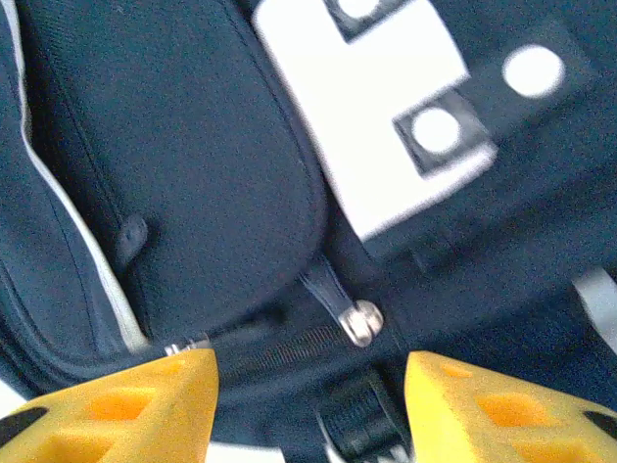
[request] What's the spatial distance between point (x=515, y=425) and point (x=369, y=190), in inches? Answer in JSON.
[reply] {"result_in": 3.5}
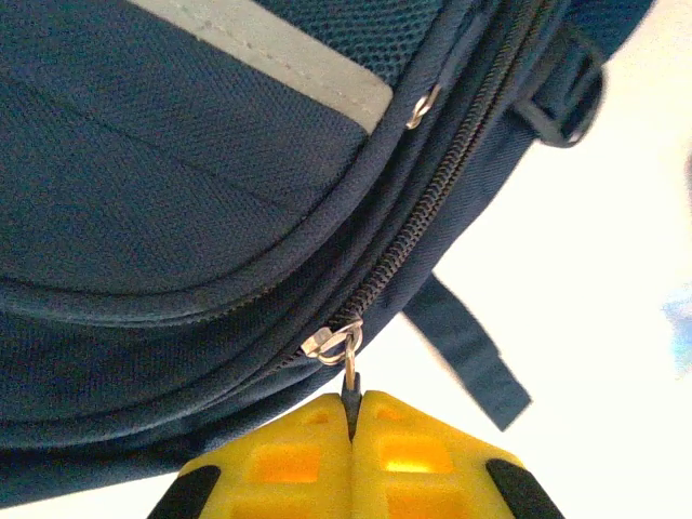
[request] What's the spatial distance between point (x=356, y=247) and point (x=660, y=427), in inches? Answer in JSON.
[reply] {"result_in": 11.4}
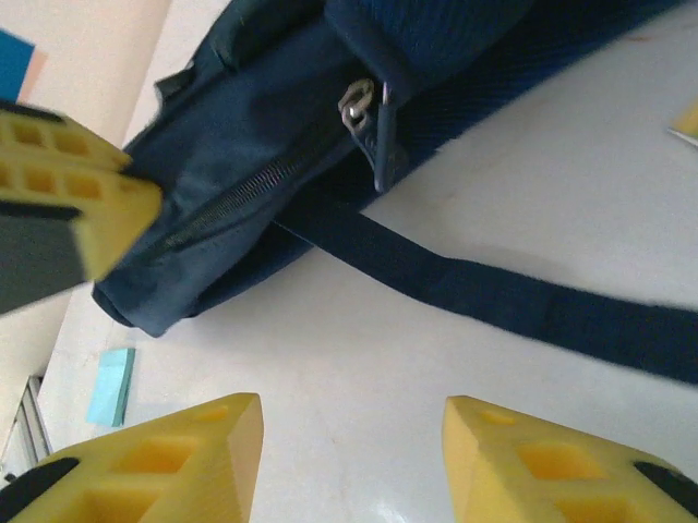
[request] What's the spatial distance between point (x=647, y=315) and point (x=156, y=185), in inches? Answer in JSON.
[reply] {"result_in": 7.1}
